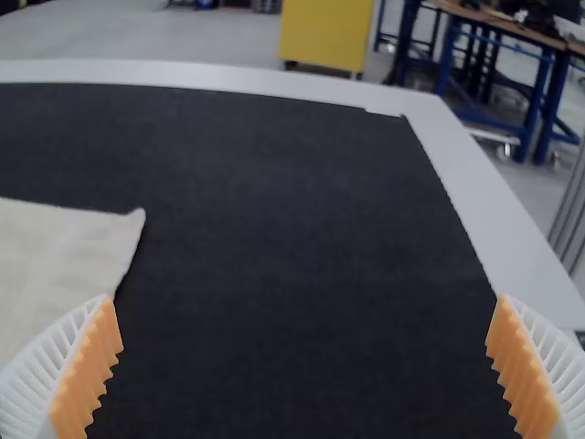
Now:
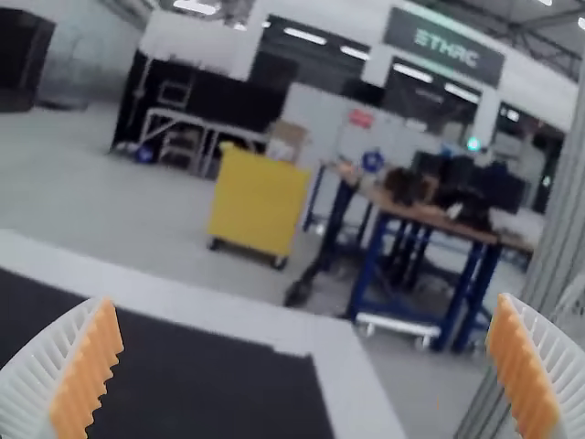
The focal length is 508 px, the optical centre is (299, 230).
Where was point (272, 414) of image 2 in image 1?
[375, 163]
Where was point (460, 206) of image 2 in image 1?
[525, 12]
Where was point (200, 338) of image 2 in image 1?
[287, 104]
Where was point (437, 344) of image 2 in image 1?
[518, 154]
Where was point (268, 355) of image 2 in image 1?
[361, 115]
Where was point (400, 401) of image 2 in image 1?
hidden
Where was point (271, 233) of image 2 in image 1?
[343, 50]
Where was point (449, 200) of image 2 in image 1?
[514, 7]
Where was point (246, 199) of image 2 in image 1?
[313, 20]
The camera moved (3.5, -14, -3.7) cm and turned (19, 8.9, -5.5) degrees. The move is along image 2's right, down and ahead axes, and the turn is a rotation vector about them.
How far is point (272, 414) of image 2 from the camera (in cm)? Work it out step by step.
In image 1: (375, 163)
Lens distortion: too large to triangulate
Estimated depth: about 73.4 cm
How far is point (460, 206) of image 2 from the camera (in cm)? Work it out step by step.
In image 1: (525, 12)
Lens distortion: too large to triangulate
Estimated depth: about 341.6 cm
